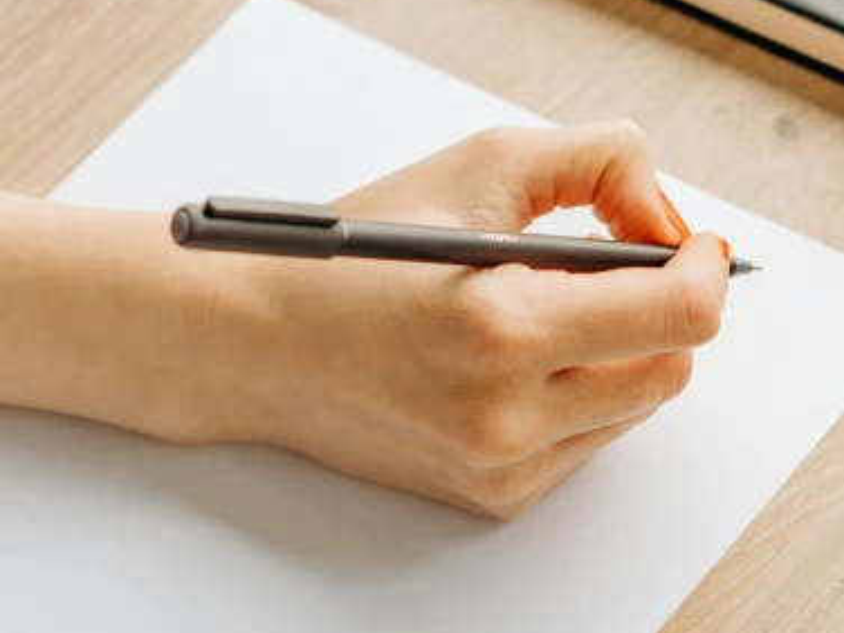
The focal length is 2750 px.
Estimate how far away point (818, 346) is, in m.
0.739
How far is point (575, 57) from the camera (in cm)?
80.7
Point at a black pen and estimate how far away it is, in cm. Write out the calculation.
Position in the image: (400, 241)
Endpoints: (171, 223), (755, 268)
Apparent size = sqrt((755 - 171)**2 + (268 - 223)**2) = 586 px
Actual size ~ 13.6 cm
Distance = focal length * actual size / apparent size = 2750 * 13.6 / 586 = 63.8 cm
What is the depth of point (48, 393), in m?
0.740
